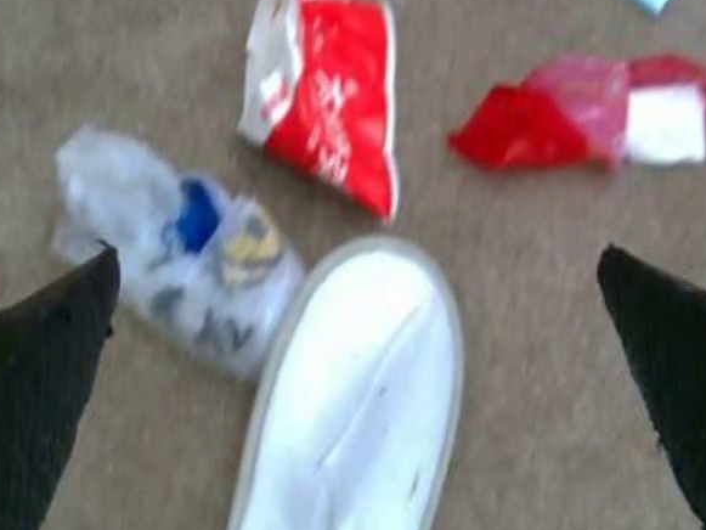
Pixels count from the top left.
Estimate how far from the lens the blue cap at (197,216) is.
32.1 centimetres
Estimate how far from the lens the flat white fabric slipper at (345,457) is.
30.5 centimetres
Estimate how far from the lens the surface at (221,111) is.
41.5 centimetres
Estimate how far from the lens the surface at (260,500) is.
29.1 centimetres
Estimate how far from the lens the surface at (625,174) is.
44.6 centimetres
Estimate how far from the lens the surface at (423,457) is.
32.1 centimetres
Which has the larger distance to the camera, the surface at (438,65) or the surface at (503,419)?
the surface at (438,65)
